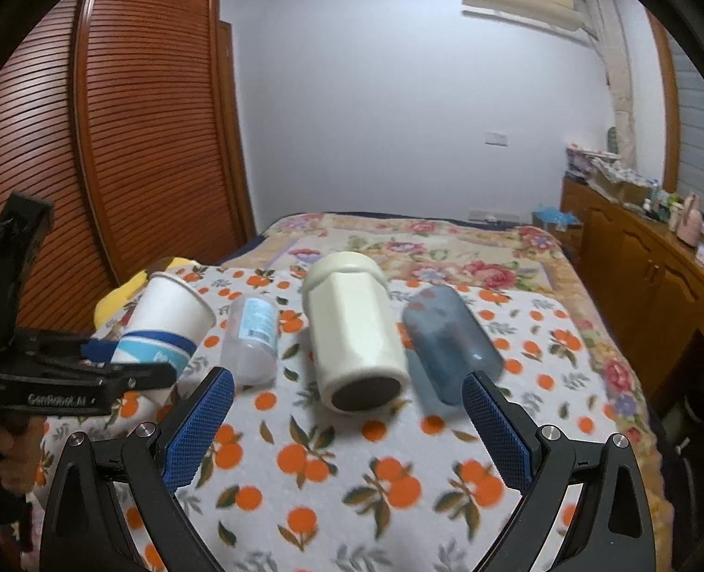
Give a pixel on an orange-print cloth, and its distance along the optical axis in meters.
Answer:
(356, 469), 0.182 meters

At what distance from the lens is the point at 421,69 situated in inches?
59.25

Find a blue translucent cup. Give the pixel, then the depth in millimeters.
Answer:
[449,339], 221 millimeters

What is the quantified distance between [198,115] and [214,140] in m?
0.16

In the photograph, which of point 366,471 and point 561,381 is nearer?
point 366,471

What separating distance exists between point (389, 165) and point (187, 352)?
204.0 centimetres

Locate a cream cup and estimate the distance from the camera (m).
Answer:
(351, 329), 0.211 m

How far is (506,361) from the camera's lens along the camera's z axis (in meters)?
0.26

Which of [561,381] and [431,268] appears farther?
[431,268]

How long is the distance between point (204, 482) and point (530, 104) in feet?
7.83

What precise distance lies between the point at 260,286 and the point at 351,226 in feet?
3.12

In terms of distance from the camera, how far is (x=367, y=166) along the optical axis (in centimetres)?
198.5

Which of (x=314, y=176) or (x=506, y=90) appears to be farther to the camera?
(x=314, y=176)

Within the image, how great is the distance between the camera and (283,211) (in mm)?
2330

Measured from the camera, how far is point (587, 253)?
4.421 ft

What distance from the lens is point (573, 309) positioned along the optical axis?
69.7 cm

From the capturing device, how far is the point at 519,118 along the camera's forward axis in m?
1.52

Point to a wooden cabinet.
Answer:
[643,269]

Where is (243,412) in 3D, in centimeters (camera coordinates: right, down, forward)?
(-9.8, 11.4, 22.5)

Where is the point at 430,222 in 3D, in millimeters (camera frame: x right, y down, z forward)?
(384, -313, 1345)

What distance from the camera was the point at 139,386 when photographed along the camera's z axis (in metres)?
0.13
